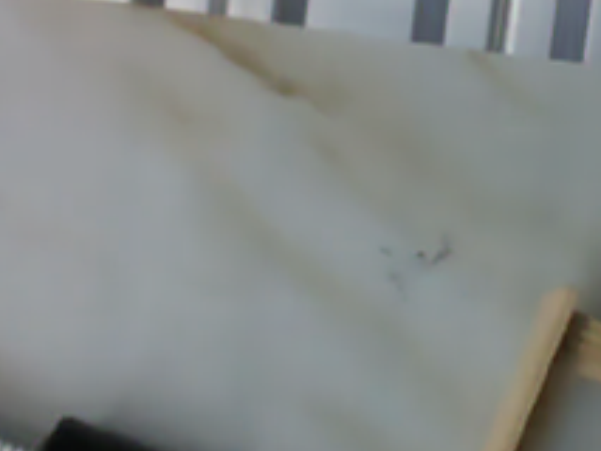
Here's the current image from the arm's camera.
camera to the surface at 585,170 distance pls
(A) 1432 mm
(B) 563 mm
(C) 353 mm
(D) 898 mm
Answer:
C
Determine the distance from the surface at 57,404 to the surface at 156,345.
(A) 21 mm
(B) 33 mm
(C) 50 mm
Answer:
B
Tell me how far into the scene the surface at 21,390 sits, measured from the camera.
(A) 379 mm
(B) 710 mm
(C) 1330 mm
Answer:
A
